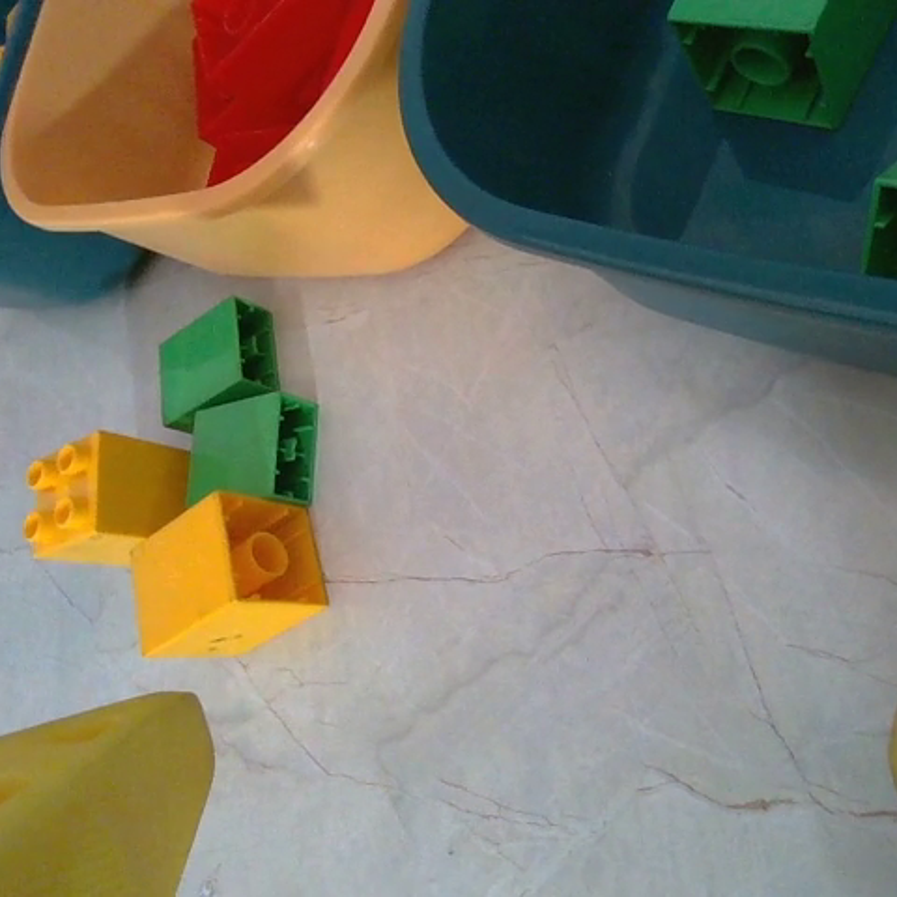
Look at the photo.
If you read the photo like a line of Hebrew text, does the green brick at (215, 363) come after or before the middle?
After.
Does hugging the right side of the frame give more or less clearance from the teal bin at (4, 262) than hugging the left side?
More.
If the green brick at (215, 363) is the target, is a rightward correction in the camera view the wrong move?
Yes.
